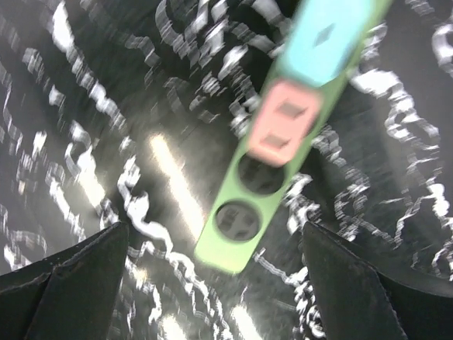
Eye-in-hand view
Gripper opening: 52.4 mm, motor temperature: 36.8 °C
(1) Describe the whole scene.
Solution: A narrow green piece with round openings lies diagonally on a dark marbled surface with white veins. A pink piece and a light blue piece sit along it towards the top. Two black gripper fingers show at the bottom corners, and light reflects off the glossy surface.
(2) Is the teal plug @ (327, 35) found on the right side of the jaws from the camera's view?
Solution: Yep.
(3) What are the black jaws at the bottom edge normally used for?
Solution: They are normally used for gripping and picking up objects.
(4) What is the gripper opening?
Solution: The gripper opening is 52.4 mm.
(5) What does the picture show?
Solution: A green strip with round holes and pink and light blue pieces on it lies on a dark, white-veined surface in front of a black gripper.
